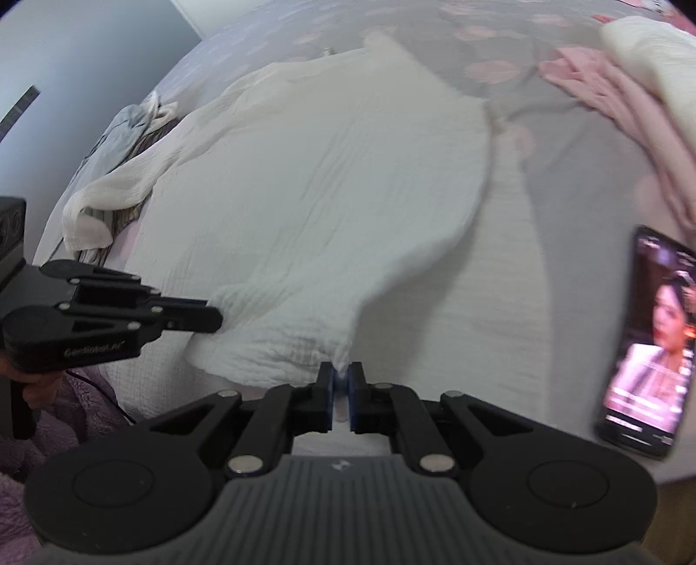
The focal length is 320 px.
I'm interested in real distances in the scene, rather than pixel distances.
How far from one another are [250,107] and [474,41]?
13.86 inches

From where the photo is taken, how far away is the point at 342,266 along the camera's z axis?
233 mm

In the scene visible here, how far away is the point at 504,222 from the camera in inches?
8.63

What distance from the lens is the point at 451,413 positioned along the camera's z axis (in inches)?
3.05

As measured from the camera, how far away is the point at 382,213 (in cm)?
25.6

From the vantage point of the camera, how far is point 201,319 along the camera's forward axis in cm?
21.5

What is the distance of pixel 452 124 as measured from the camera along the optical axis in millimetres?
266

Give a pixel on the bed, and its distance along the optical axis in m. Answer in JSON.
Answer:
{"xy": [565, 208], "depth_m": 0.204}

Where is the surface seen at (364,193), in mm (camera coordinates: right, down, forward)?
(19, -87, 276)

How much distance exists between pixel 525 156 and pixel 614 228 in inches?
3.96

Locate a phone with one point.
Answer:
[647, 339]

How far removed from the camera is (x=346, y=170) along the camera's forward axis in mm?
299

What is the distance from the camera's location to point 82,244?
0.416 metres

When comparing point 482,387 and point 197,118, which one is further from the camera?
point 197,118

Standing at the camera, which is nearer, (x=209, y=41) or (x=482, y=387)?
(x=482, y=387)

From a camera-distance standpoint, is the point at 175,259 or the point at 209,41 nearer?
the point at 175,259

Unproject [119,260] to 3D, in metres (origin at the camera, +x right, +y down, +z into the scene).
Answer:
(-0.347, -0.050, 0.420)

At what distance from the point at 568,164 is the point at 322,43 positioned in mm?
532

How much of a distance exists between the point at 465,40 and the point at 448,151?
285 millimetres
